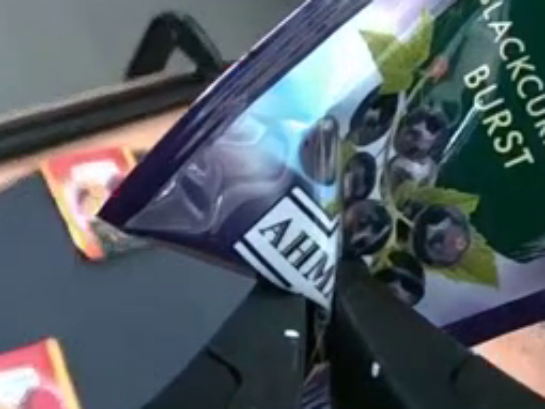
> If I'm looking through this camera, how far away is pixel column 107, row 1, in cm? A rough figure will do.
Approximately 181 centimetres.
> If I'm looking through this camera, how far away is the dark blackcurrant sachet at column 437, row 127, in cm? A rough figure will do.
Approximately 11 centimetres.
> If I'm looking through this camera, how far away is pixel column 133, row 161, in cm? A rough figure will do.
Approximately 46 centimetres.
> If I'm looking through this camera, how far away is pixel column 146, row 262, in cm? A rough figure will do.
Approximately 43 centimetres.
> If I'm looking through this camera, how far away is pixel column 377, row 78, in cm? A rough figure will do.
Approximately 10 centimetres.
